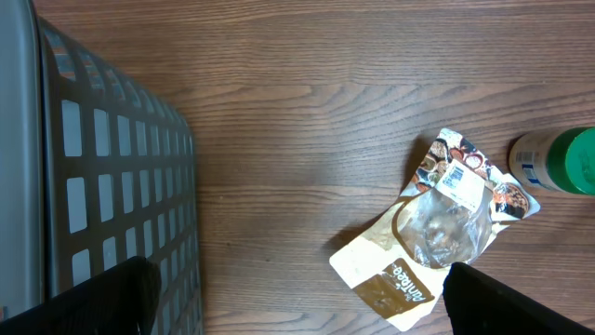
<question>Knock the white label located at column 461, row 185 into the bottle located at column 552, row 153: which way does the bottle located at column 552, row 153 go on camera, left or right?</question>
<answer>right</answer>
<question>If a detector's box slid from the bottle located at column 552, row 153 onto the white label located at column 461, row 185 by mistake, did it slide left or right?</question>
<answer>left</answer>
